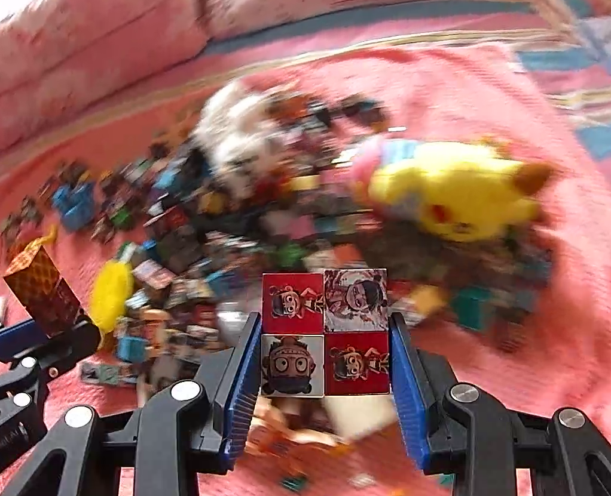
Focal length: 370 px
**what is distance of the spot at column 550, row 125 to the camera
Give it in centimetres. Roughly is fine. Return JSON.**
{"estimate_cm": 43}

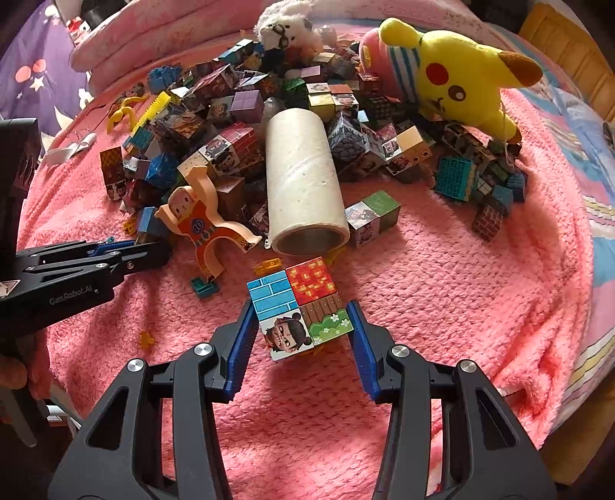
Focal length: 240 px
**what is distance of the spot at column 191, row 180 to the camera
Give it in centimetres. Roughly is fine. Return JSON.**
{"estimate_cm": 13}

